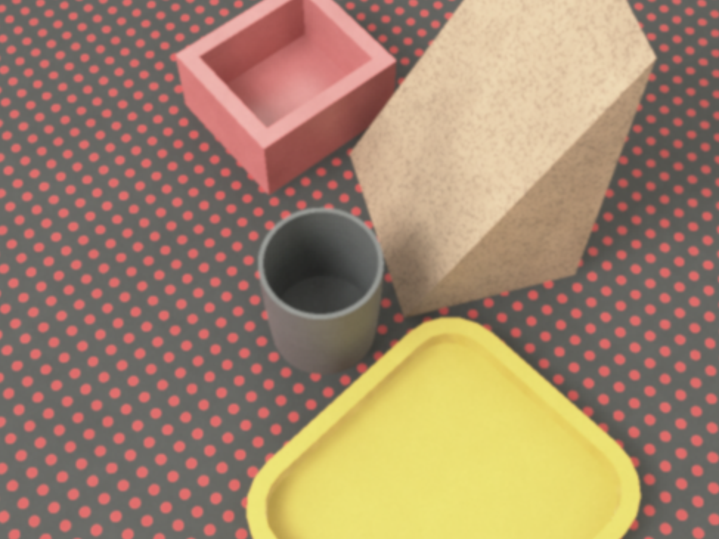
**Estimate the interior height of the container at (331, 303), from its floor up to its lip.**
0.06 meters

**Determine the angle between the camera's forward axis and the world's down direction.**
27°

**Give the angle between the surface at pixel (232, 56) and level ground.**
90°

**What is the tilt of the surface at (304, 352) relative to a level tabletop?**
88°

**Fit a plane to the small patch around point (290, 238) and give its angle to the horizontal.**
89°

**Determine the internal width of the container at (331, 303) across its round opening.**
0.05 meters

